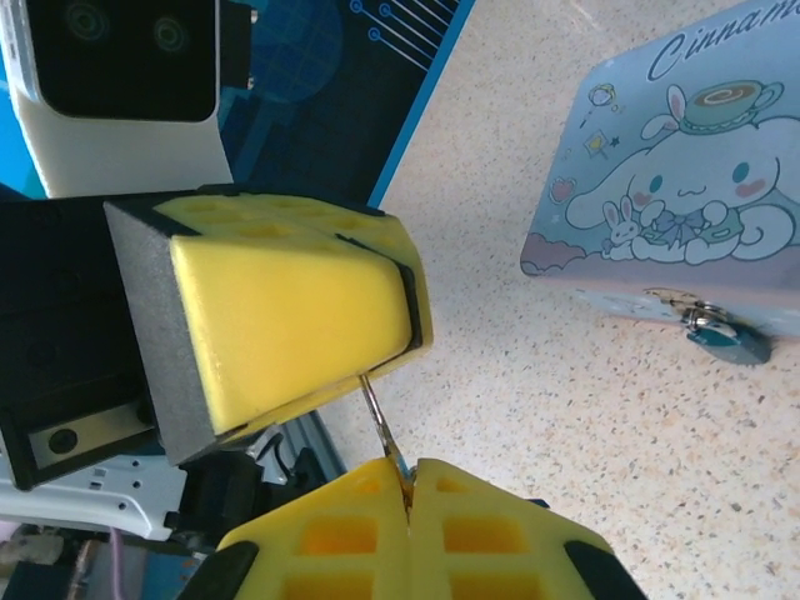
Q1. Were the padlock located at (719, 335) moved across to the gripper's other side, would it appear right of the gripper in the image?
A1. No.

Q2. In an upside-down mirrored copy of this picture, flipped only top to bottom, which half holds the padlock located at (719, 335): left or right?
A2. Right.

